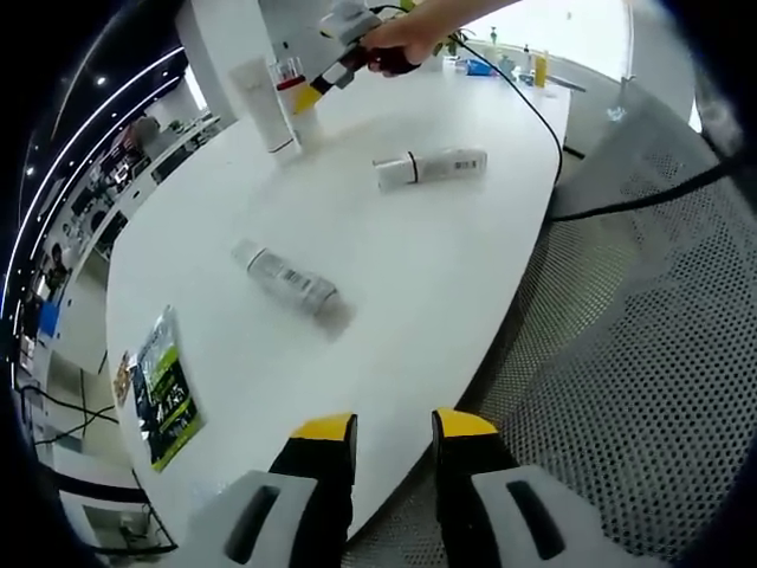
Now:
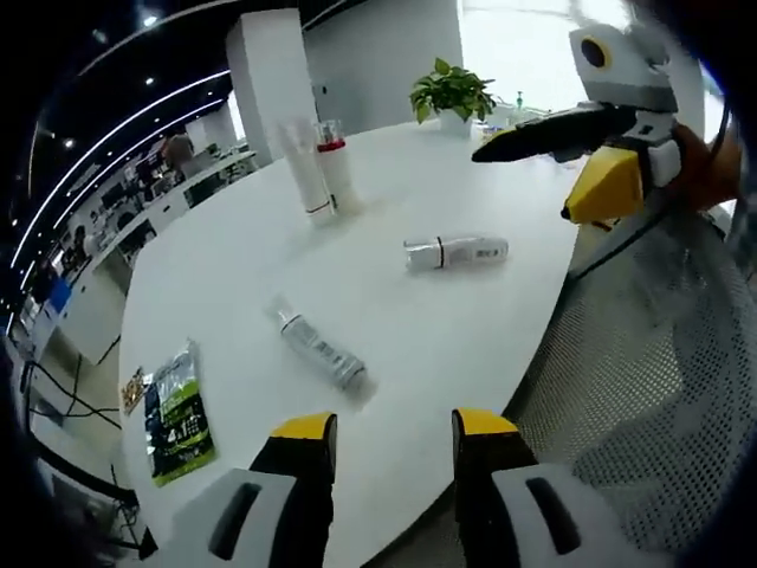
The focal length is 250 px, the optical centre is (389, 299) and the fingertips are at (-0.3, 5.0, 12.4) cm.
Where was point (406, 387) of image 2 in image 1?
[385, 308]
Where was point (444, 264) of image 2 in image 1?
[418, 179]
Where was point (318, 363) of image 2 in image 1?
[287, 294]
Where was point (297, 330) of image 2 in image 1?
[263, 264]
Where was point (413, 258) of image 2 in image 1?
[383, 175]
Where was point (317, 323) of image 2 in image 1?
[285, 255]
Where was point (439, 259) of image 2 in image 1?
[412, 174]
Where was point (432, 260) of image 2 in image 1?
[404, 176]
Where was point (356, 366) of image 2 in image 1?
[327, 289]
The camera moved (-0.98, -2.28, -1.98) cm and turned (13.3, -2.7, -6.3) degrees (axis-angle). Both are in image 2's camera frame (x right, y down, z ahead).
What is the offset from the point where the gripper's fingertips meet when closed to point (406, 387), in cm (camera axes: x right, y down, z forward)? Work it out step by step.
In image 1: (385, 308)
Lens distortion: too large to triangulate
Estimated depth ≈ 18.7 cm
Right of the camera ≈ 1.3 cm
Down from the camera ≈ 6.9 cm
From the fingertips = (right, down, depth) - fingertips = (1.3, 6.9, 18.7) - (-0.3, 5.0, 12.4) = (1.6, 1.9, 6.3) cm
Is that point where the fingertips would close? no
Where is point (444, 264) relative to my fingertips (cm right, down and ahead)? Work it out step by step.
In image 1: (418, 179)
Lens distortion: too large to triangulate
Estimated depth ≈ 27.4 cm
Right of the camera = (x - centre x) · depth / focal length = (444 - 389) · 27.4 / 250 = 6.0 cm
Down from the camera = (y - centre y) · depth / focal length = (264 - 299) · 27.4 / 250 = -3.8 cm
From the fingertips = (right, down, depth) - fingertips = (6.0, -3.8, 27.4) - (-0.3, 5.0, 12.4) = (6.3, -8.8, 15.0) cm
Is that point where the fingertips would close? no
